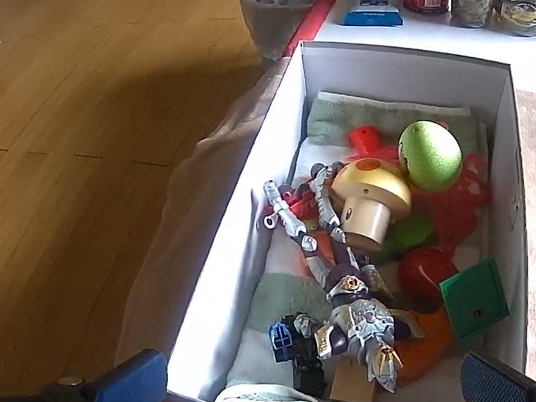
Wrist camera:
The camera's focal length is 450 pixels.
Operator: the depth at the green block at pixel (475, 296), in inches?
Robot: 11.0 in
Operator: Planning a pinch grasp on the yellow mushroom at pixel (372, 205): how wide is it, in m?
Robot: 0.055 m
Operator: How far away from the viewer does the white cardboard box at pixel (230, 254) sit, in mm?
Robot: 313 mm
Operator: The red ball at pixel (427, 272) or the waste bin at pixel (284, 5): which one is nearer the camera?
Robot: the red ball
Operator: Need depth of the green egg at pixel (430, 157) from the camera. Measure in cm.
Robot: 31.5 cm
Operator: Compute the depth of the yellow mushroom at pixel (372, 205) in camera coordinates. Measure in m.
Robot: 0.340 m
